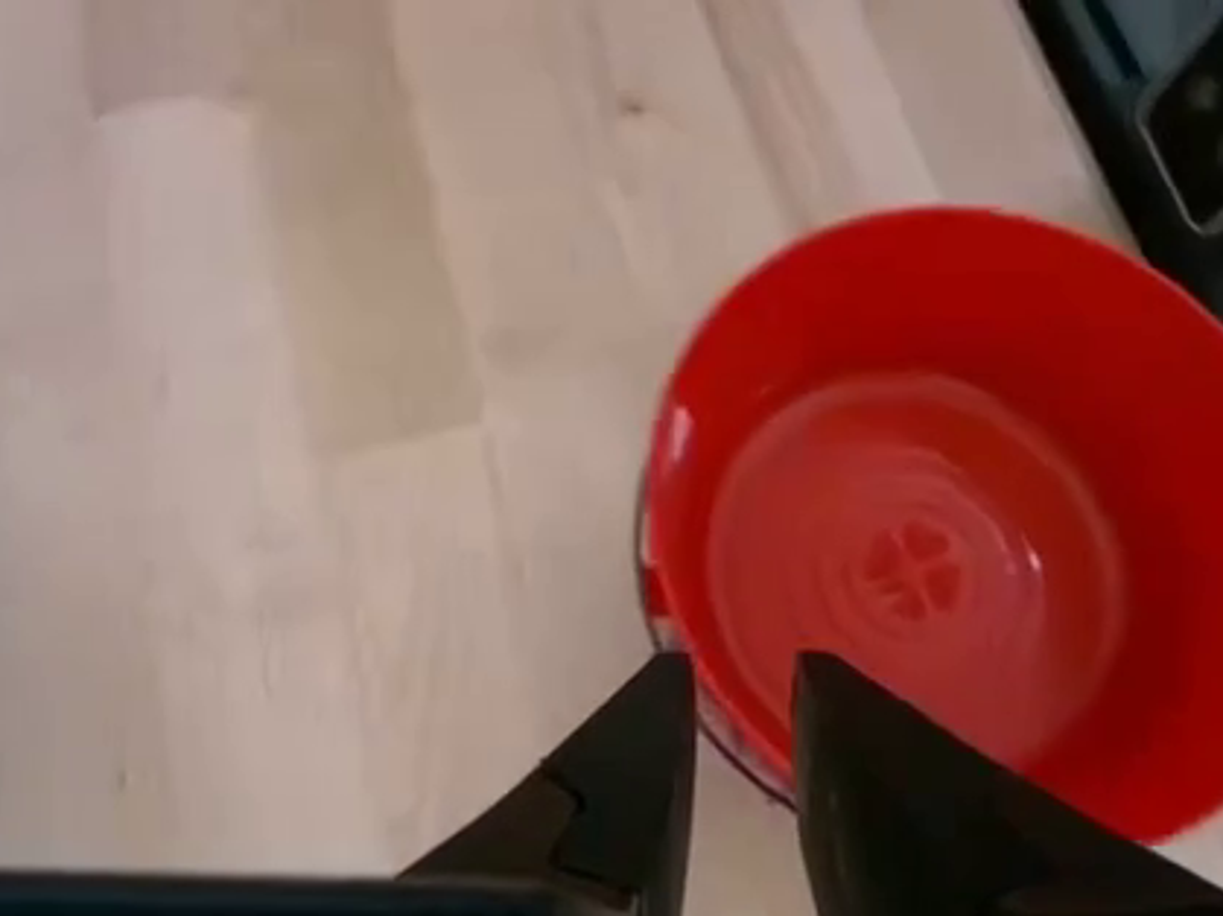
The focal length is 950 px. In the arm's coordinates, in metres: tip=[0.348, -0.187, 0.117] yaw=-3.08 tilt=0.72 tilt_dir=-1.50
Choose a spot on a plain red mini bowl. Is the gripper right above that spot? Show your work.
Plain red mini bowl: pixel (988, 497)
Spot straight below the gripper: (684, 802)
Error right in the picture ≈ 0.068 m
Error up in the picture ≈ 0.063 m
Picture right, in the arm's axes = (cos(yaw), sin(yaw)) = (cos(-3.08), sin(-3.08)) = (-0.998, -0.062)
Picture up, in the arm's axes = (-sin(yaw), cos(yaw)) = (0.062, -0.998)
Move = error right * picture right + error up * picture up = 0.068 * (-0.998, -0.062) + 0.063 * (0.062, -0.998) = (-0.064, -0.067) m
Goal = tip + move = (0.348, -0.187) + (-0.064, -0.067) = (0.284, -0.254) m
Length of the move = sqrt((-0.064)^2 + (-0.067)^2) = 0.093 m
Lined up (within 0.02 m)? 0.093 >= 0.02, so no
